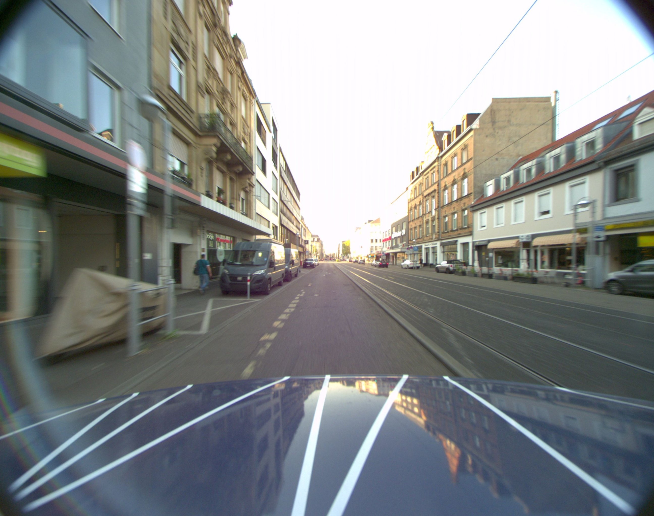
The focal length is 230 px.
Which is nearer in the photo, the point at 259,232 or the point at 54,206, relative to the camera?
the point at 54,206

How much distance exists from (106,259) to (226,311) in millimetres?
5044

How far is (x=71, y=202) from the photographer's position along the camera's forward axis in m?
5.86

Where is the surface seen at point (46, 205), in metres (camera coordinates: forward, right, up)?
(5.34, -6.55, 1.28)

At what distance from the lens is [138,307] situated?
391 centimetres

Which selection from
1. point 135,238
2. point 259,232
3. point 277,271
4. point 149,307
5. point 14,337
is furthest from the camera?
point 259,232

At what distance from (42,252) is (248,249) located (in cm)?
616

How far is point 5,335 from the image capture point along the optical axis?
4.63 meters

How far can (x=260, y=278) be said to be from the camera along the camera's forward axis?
31.2 feet

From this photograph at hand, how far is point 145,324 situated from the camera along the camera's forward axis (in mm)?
4148

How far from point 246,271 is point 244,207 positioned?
11.2 metres

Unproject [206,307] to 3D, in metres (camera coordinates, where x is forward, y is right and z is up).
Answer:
(7.97, -4.22, -1.62)

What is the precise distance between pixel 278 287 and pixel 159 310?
895 cm

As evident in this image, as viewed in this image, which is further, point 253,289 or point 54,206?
point 253,289

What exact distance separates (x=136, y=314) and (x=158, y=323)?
0.79 metres

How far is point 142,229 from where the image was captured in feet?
26.3

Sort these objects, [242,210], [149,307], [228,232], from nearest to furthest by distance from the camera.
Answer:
[149,307] → [228,232] → [242,210]

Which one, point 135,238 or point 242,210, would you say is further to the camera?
point 242,210

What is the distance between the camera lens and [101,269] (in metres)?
8.30

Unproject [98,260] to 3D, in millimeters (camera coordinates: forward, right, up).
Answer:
(8292, -8292, -13)

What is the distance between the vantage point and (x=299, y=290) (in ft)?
40.6

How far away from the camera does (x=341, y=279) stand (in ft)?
60.8

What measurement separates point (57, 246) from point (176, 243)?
3.61 m
